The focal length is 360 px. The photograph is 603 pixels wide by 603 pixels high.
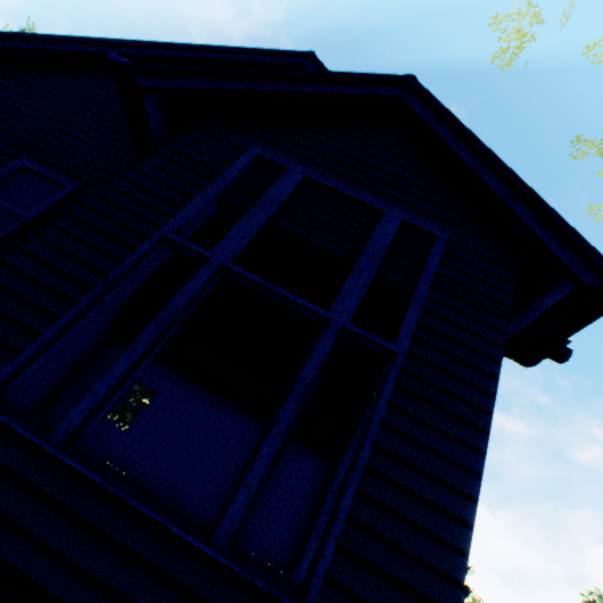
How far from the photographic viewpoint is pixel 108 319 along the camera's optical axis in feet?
45.6

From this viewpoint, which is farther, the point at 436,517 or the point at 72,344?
the point at 72,344

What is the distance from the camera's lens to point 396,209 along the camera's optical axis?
13.3ft

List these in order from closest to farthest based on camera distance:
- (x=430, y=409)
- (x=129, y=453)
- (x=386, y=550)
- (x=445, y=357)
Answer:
(x=386, y=550) → (x=430, y=409) → (x=445, y=357) → (x=129, y=453)

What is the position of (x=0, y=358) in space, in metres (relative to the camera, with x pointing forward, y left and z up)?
(2.69, 2.12, -0.40)

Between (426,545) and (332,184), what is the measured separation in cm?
344

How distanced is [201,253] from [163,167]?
1.29m

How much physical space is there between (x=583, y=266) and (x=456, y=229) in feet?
4.11

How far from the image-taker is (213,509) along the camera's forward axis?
1202 cm

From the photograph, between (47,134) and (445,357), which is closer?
(445,357)

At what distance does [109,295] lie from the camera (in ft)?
10.2

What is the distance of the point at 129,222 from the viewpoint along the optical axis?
349cm

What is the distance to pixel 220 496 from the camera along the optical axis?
1221 cm

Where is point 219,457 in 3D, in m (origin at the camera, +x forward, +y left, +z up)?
(12.80, 2.76, -5.27)

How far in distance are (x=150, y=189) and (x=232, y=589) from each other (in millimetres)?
3409

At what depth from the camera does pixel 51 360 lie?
3935 millimetres

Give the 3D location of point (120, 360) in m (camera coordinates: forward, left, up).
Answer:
(2.78, 1.33, -0.42)

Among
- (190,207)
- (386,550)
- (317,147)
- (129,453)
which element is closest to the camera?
(386,550)

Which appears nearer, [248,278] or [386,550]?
[386,550]

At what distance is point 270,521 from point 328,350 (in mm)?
11190

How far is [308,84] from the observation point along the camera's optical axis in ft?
14.1

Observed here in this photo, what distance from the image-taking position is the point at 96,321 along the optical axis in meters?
4.27

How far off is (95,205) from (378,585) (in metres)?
3.82
